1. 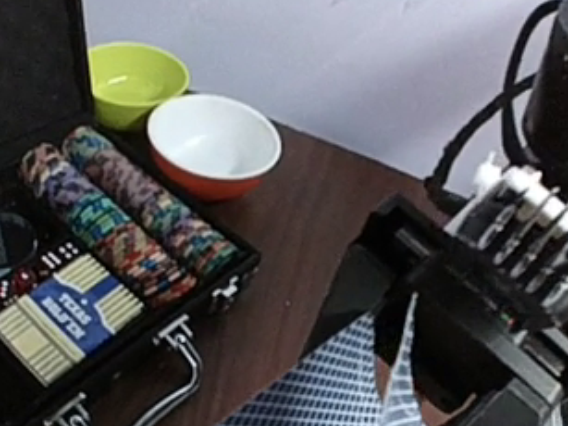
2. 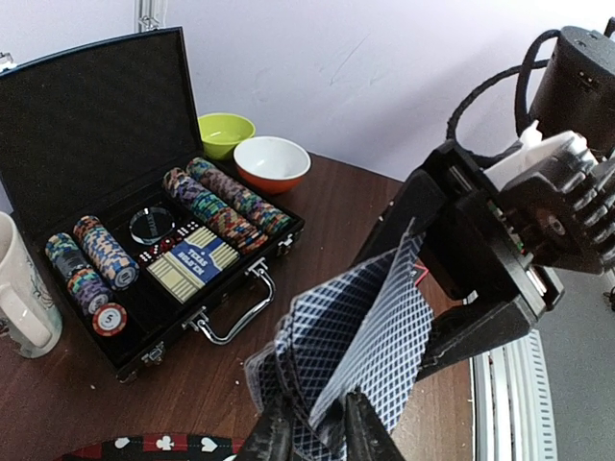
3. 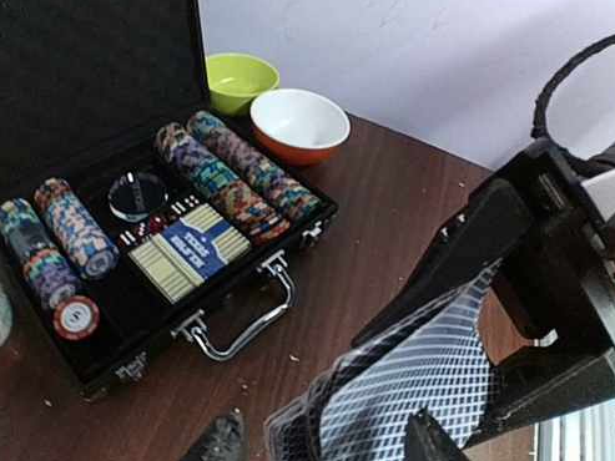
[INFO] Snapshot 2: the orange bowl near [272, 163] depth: 51.2 cm.
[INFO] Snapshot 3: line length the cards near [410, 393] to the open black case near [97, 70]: 40.9 cm.
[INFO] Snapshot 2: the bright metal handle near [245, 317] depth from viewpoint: 33.7 cm.
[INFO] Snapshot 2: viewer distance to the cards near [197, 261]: 34.8 cm.
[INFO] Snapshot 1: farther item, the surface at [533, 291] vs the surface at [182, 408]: The surface at [182, 408].
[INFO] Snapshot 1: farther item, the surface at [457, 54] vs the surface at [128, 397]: The surface at [457, 54].
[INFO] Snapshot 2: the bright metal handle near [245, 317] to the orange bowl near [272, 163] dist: 27.1 cm.
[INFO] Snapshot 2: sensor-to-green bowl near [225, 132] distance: 55.3 cm.
